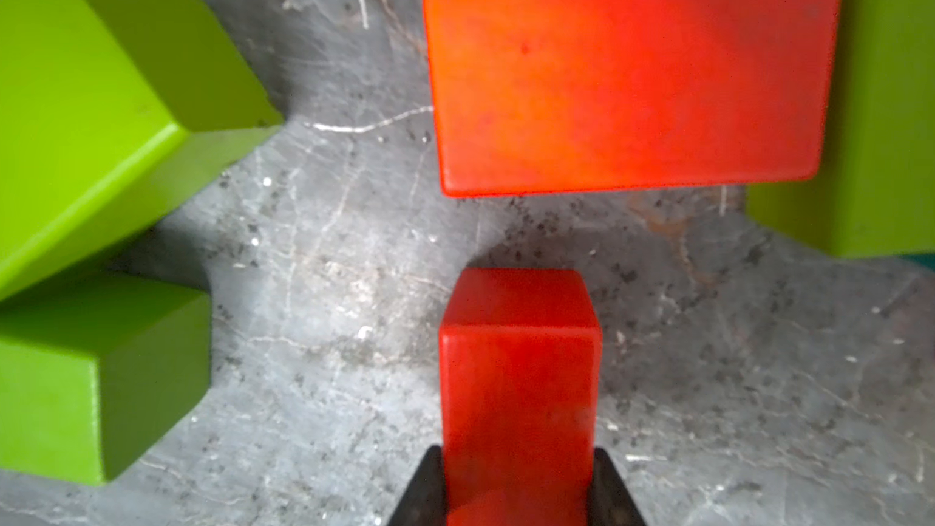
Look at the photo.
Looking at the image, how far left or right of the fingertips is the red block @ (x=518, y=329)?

Approximately 0.1 inches left.

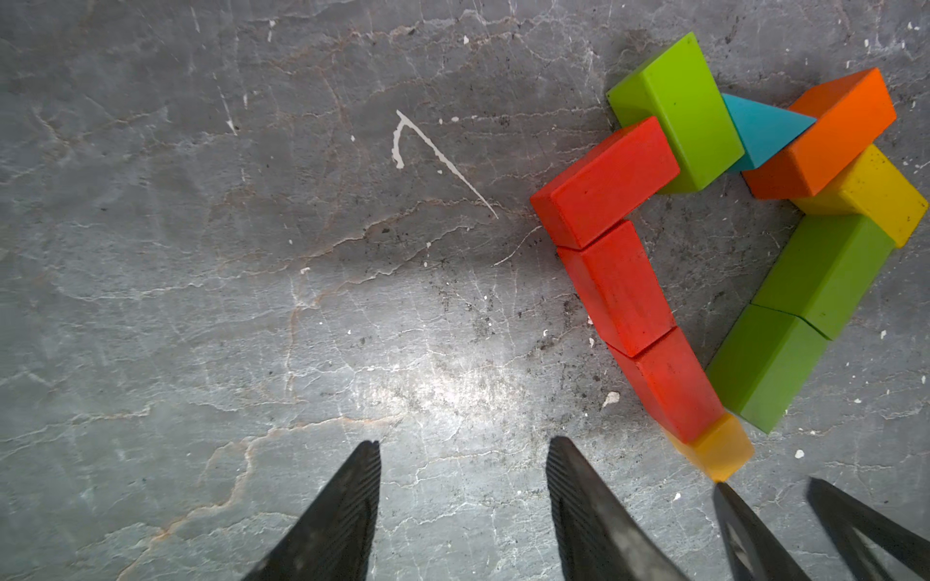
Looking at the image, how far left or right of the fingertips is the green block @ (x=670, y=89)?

Approximately 3.6 inches right.

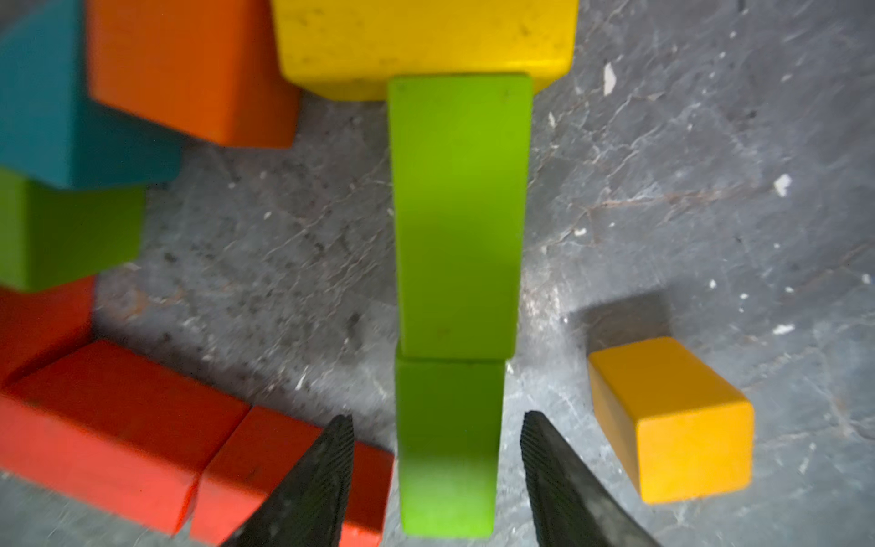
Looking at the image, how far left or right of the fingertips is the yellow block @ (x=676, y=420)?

Approximately 2.4 inches right.

